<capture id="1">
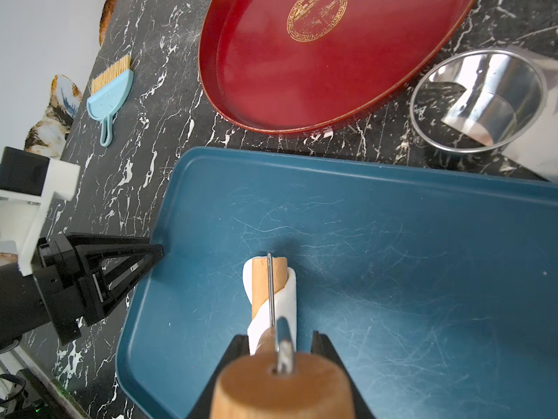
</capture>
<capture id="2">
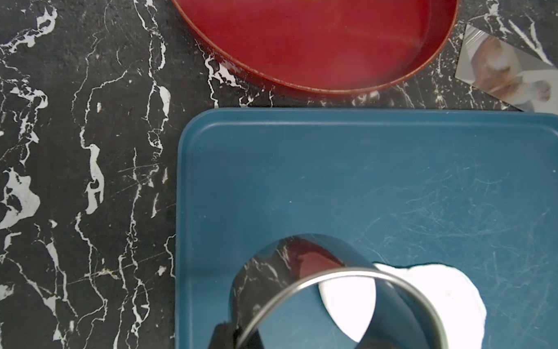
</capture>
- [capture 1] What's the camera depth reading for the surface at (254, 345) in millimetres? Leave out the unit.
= 154
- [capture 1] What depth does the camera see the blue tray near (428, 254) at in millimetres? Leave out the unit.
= 171
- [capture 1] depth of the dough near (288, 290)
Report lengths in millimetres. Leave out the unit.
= 182
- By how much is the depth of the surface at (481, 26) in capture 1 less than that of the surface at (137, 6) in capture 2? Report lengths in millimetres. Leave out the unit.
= 46
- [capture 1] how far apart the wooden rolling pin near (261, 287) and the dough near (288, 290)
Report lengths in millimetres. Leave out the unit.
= 23
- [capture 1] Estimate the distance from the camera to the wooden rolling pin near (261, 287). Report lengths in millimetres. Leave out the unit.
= 174
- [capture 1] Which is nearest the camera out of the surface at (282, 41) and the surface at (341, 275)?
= surface at (341, 275)
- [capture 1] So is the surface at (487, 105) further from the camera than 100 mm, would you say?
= yes
